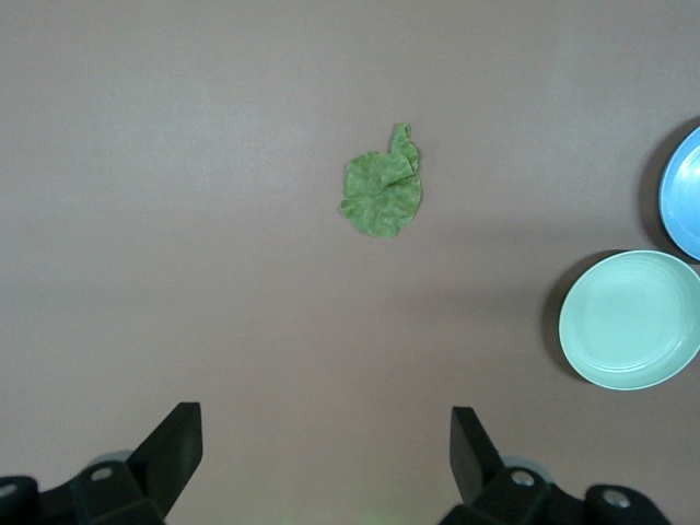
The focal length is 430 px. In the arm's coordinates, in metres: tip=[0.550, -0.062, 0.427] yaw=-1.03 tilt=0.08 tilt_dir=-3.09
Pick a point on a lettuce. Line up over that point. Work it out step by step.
Lettuce: at (382, 193)
Where the gripper would land: (358, 261)
Gap right in the image: about 0.034 m
Gap up in the image: about 0.093 m
Image right, in the arm's axes = (cos(yaw), sin(yaw)) = (cos(-1.03), sin(-1.03)) = (0.515, -0.857)
Image up, in the arm's axes = (-sin(yaw), cos(yaw)) = (0.857, 0.515)
Move = gap right * image right + gap up * image up = 0.034 * (0.515, -0.857) + 0.093 * (0.857, 0.515) = (0.097, 0.019) m
Goal = tip + move = (0.550, -0.062) + (0.097, 0.019) = (0.647, -0.043) m
Distance to move = sqrt(0.097^2 + 0.019^2) = 0.099 m
Lined up already (within 0.02 m)? 0.099 >= 0.02, so no
